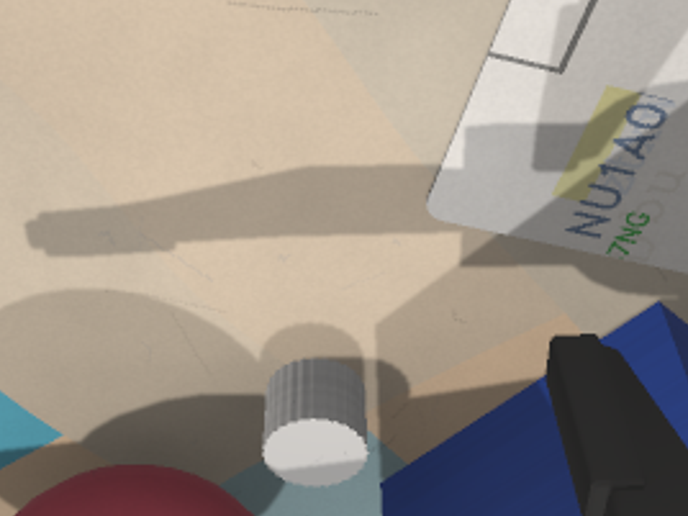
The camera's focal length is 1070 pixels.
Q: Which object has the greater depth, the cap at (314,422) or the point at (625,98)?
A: cap at (314,422)
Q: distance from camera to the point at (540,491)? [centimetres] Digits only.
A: 17.0
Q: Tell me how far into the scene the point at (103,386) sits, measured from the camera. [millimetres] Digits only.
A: 184
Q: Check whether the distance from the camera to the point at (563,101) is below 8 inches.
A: yep
